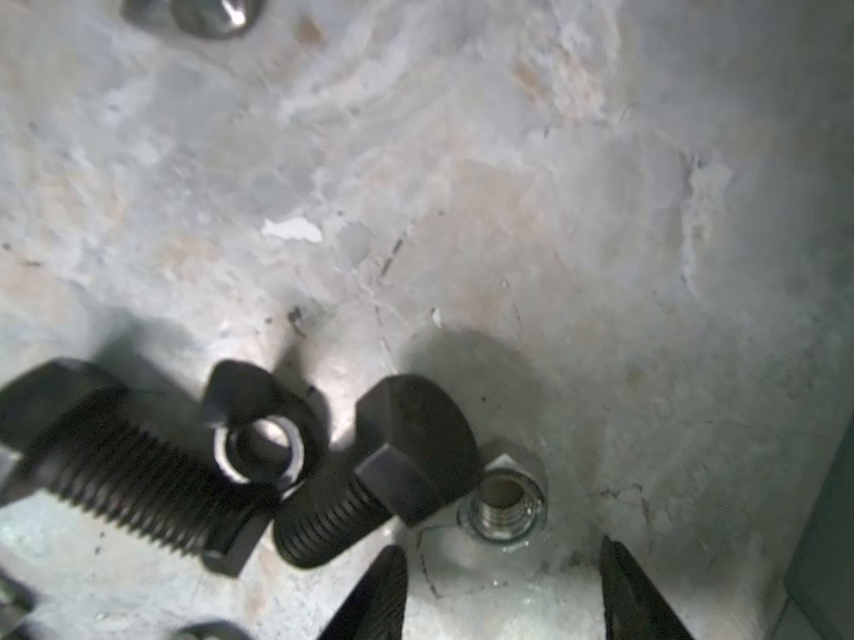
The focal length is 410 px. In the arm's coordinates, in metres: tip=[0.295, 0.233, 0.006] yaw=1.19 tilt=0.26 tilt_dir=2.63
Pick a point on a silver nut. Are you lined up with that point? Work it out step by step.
Silver nut: pixel (502, 513)
Going straight down, the gripper lands at: (490, 559)
Error right in the picture ≈ 0.002 m
Error up in the picture ≈ 0.013 m
Picture right, in the arm's axes = (cos(yaw), sin(yaw)) = (cos(1.19), sin(1.19)) = (0.372, 0.928)
Picture up, in the arm's axes = (-sin(yaw), cos(yaw)) = (-0.928, 0.372)
Move = error right · picture right + error up · picture up = 0.002 · (0.372, 0.928) + 0.013 · (-0.928, 0.372) = (-0.011, 0.007) m
New position = tip + move = (0.295, 0.233) + (-0.011, 0.007) = (0.284, 0.240) m
Distance to move = √((-0.011)² + 0.007²) = 0.013 m
Lined up (within 0.02 m)? 0.013 < 0.02, so yes
